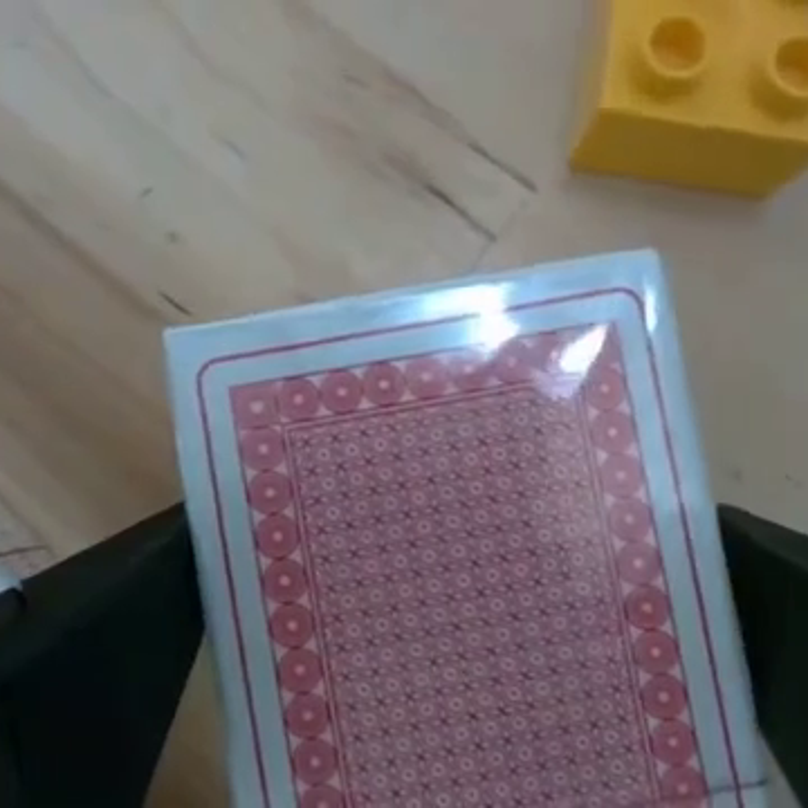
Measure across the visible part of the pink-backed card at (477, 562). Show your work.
Actual size ≈ 5.6 cm
Endpoints: (208, 607), (715, 524)
Size in pixels = √((715 − 208)² + (607 − 524)²) = 514 px
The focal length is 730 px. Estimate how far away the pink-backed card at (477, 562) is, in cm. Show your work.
Distance from the camera = focal length × actual size ÷ size in pixels = 730 × 5.6 ÷ 514 = 8.0 cm
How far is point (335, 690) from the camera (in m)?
0.078
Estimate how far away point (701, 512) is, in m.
0.080
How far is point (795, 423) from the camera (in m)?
0.099
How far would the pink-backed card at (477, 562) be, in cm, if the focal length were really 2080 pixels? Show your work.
Distance from the camera = focal length × actual size ÷ size in pixels = 2080 × 5.6 ÷ 514 = 22.7 cm
